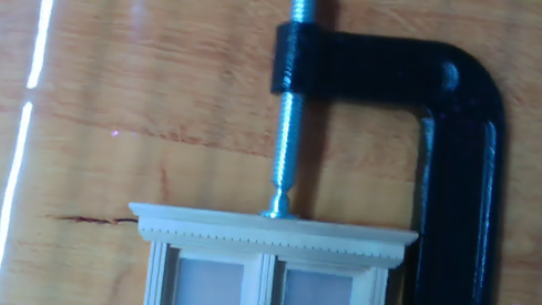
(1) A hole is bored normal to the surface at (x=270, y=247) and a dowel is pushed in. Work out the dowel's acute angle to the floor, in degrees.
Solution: 55 deg
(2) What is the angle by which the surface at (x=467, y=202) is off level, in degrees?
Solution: 4 deg
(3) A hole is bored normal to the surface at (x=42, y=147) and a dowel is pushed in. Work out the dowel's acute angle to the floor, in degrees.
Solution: 90 deg
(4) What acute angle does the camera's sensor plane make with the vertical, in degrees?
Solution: 84 deg
